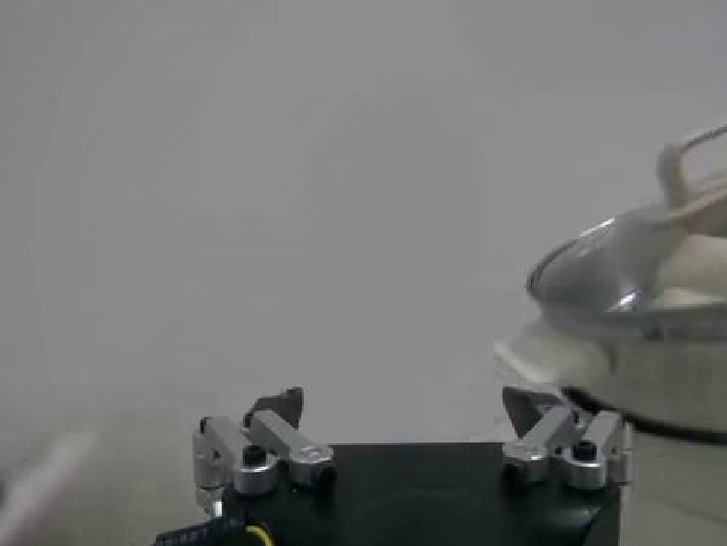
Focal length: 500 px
- How far back from the lens is the point at column 333, row 77 in cm? Answer in a sentence.
- The distance between the lens and the point at column 333, row 77 is 59.1 centimetres.
- What's the straight distance from the point at column 378, row 410 over to the point at column 333, row 77 in cm? Answer in a sentence.
- Between the point at column 378, row 410 and the point at column 333, row 77, the distance is 41.1 centimetres.
- Tell me: the point at column 692, row 419 or the point at column 105, row 345, which is nearer the camera? Answer in a sentence.
- Looking at the point at column 692, row 419 and the point at column 105, row 345, what sits nearer the lens is the point at column 692, row 419.
- distance from the point at column 519, row 188 to the point at column 709, row 34 in cm? Answer in a sentence.
- From the point at column 519, row 188 to the point at column 709, row 34 it is 29.0 centimetres.
- How much distance separates the camera from the point at column 709, row 34 in cm? Answer in a sentence.
- The z-distance from the camera to the point at column 709, row 34 is 59.0 centimetres.
- distance from camera to the point at column 378, row 410 in cm? Answer in a sentence.
- The distance between the lens and the point at column 378, row 410 is 63.5 centimetres.
